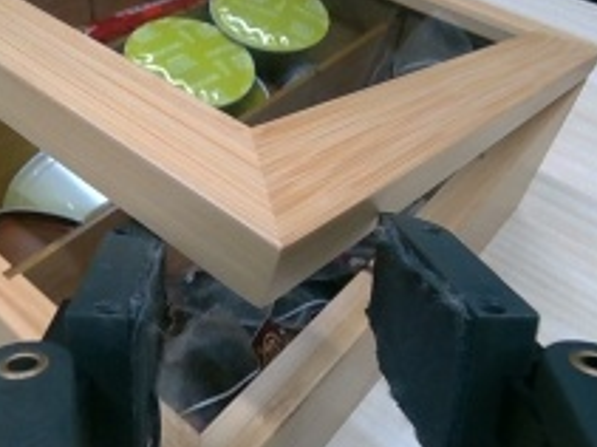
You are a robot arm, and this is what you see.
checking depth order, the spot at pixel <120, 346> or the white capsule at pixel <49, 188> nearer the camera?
The spot at pixel <120, 346>
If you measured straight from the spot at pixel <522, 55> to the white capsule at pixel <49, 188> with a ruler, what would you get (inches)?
About 6.7 inches
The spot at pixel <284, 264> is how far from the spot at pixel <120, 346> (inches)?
About 1.0 inches
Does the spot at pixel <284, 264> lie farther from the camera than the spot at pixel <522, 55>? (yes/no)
No
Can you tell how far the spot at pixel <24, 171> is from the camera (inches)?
About 8.3 inches
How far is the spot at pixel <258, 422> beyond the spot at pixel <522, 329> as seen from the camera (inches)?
About 2.5 inches
